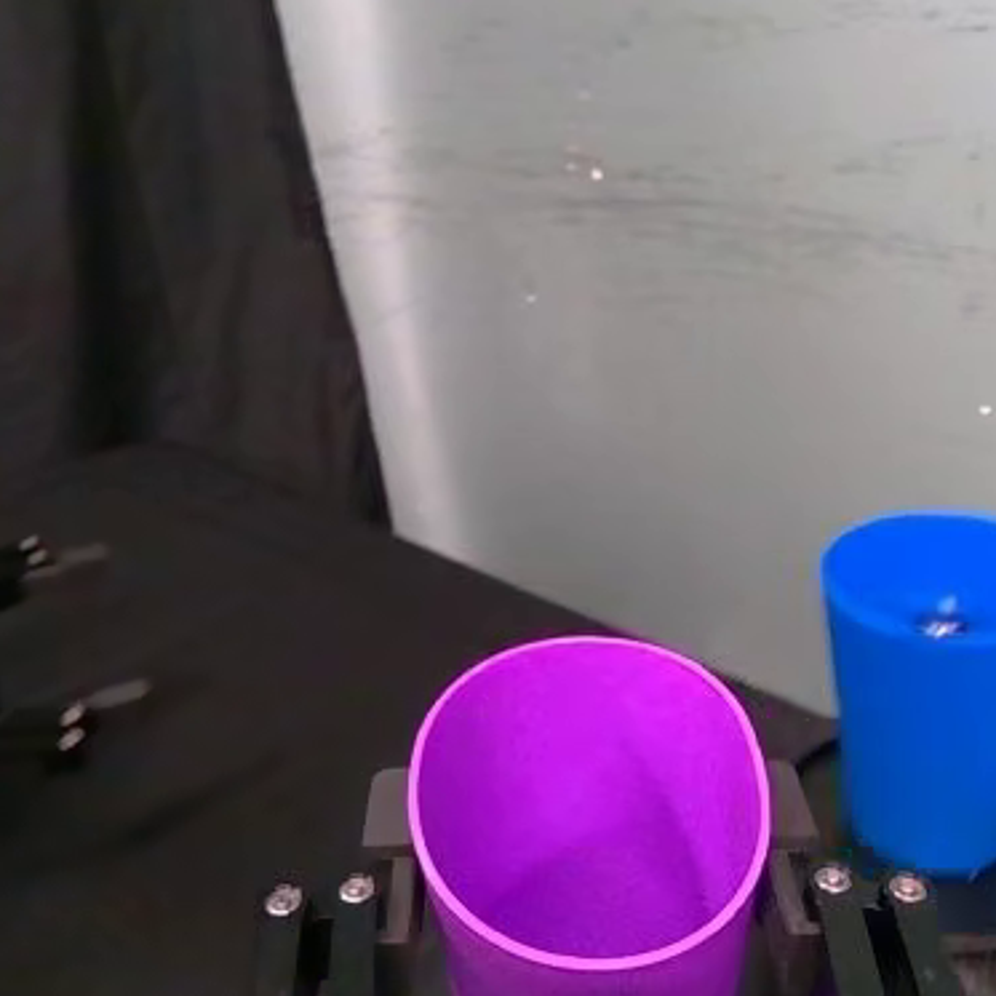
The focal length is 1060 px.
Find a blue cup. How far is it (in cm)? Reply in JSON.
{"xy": [946, 684], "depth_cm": 23.6}
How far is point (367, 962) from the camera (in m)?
0.130
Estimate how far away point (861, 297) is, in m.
0.722
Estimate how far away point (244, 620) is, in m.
0.617
